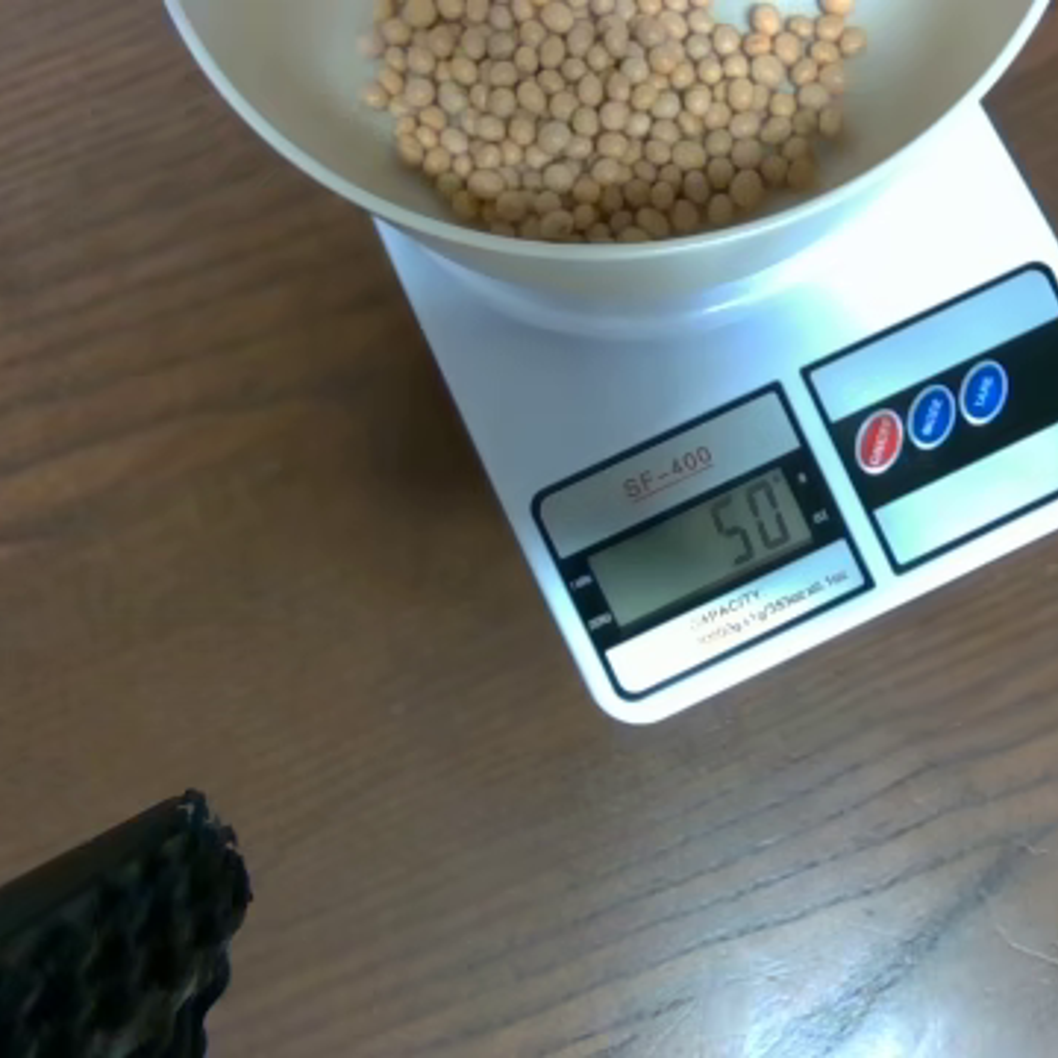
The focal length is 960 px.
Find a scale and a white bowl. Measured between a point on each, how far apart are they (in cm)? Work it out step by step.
Scale: at (777, 445), depth ≈ 23.2 cm
White bowl: at (274, 45), depth ≈ 19.2 cm
Difference in the image plane ≈ 13.2 cm
Depth difference = 23.2 - 19.2 = 4.0 cm
Distance = sqrt(difference in the image plane^2 + depth difference^2) = sqrt(13.2^2 + 4.0^2) = 13.8 cm
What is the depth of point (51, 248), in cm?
26.4
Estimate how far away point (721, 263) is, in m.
0.168
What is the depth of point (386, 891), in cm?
24.0
